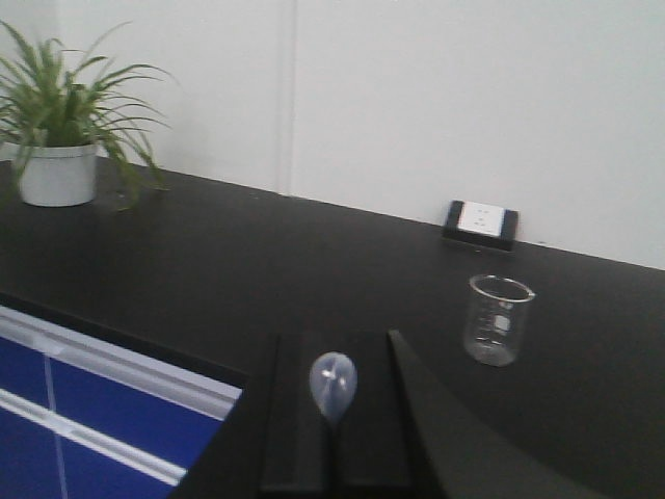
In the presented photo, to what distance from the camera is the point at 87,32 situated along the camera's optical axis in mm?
1447

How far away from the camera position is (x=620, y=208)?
107.2 cm

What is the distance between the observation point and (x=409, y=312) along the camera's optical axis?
780mm

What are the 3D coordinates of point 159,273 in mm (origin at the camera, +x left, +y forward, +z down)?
(277, 828, 65)

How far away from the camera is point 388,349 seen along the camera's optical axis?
0.11 meters

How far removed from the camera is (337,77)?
47.80 inches

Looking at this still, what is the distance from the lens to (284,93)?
4.186 feet

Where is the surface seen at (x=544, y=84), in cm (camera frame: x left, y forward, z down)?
(-43.8, 105.7, -30.6)

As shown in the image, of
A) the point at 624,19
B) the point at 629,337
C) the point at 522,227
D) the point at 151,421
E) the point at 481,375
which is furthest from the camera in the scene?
the point at 522,227

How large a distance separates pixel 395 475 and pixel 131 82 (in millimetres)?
1546

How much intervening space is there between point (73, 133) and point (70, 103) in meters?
0.06

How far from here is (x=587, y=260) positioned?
1082 mm

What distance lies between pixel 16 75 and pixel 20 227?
378mm

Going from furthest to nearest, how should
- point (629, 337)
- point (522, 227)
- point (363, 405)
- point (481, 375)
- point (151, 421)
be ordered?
point (522, 227)
point (629, 337)
point (151, 421)
point (481, 375)
point (363, 405)

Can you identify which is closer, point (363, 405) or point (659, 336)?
point (363, 405)

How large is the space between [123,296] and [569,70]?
0.93m

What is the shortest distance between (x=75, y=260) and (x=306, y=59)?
27.48 inches

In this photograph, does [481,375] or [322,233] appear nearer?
[481,375]

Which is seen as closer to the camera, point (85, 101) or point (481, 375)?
point (481, 375)

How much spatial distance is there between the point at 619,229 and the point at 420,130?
472 millimetres

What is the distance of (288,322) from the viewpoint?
2.347 feet

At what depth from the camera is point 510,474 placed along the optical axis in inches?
2.64

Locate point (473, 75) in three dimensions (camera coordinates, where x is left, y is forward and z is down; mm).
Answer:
(-304, 1102, -340)
